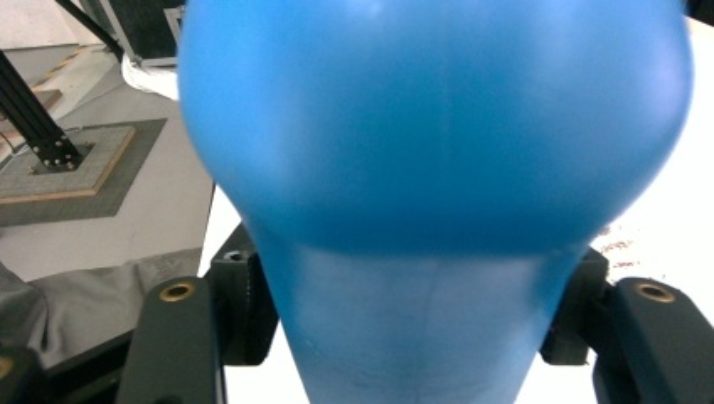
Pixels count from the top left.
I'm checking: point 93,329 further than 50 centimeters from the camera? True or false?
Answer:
False.
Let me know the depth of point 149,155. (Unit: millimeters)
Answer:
About 1436 millimeters from the camera.
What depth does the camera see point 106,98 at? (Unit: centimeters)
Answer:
Approximately 181.0 centimeters.
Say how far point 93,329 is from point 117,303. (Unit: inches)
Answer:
Around 1.0 inches.
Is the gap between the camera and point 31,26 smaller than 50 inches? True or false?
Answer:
False.
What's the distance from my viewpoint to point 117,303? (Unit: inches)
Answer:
That's 12.3 inches.
